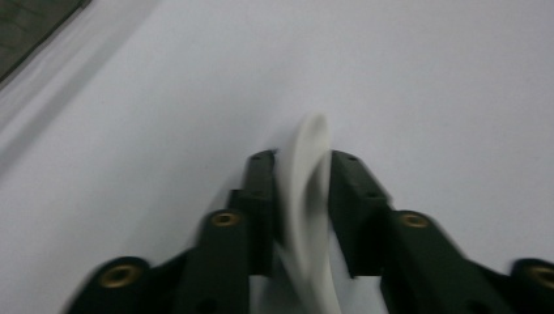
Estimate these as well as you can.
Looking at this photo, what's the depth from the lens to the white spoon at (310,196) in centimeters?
~9.5 cm
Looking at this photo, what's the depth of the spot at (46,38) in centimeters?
~13.6 cm
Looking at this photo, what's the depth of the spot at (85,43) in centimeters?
~14.1 cm
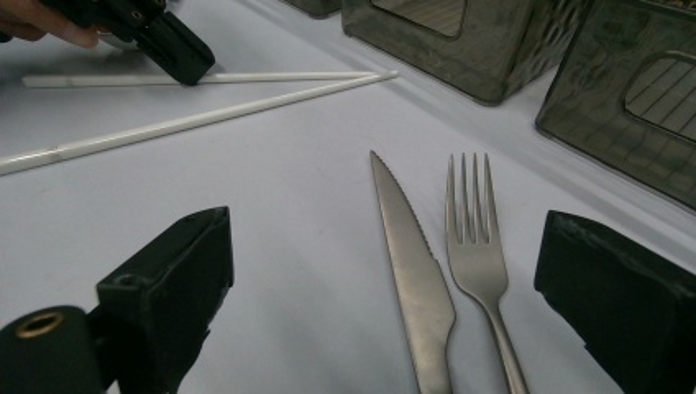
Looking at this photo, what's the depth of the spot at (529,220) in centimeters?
~16.6 cm
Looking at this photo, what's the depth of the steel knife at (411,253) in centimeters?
~15.6 cm
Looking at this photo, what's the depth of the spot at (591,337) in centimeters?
~7.5 cm
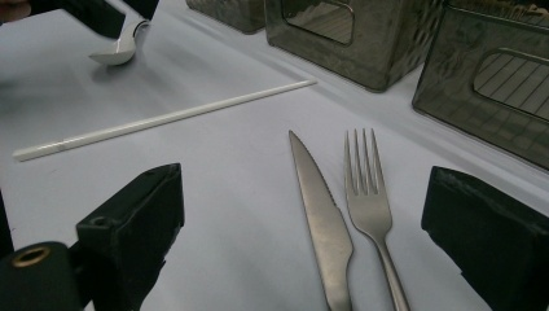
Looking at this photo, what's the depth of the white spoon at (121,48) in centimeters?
~31.6 cm
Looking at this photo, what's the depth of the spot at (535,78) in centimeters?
~23.2 cm
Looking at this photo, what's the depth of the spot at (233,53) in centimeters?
~30.3 cm
